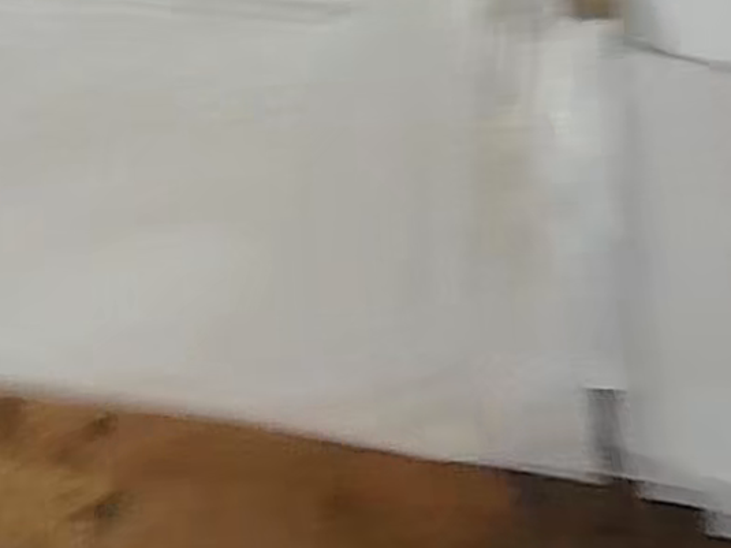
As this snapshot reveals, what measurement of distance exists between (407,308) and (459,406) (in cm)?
3.3

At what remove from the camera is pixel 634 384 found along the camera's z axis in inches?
10.70

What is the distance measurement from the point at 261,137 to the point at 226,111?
1.9 centimetres

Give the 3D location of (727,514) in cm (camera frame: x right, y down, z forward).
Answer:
(9.3, 6.1, 25.8)

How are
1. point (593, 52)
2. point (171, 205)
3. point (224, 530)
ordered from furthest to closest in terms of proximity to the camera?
1. point (593, 52)
2. point (171, 205)
3. point (224, 530)

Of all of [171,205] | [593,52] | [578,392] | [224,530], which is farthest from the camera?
[593,52]

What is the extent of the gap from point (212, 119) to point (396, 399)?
126mm

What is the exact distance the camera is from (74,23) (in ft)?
1.10

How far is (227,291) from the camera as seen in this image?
280 mm

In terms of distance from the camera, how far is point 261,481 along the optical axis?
0.25 m

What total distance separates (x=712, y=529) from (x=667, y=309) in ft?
0.22

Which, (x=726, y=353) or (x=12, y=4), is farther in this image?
(x=12, y=4)

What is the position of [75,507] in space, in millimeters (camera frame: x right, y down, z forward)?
(-80, 64, 239)

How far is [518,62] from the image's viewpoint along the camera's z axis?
314mm

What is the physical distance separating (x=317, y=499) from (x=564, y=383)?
0.08m

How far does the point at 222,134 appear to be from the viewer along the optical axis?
1.023 ft

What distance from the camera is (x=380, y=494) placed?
0.25 m

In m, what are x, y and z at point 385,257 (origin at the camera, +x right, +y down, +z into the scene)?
(0.005, -0.006, 0.281)

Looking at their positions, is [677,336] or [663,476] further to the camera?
[677,336]

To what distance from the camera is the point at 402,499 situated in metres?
0.25

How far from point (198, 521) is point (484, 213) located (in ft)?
0.41

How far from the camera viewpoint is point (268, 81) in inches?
12.80
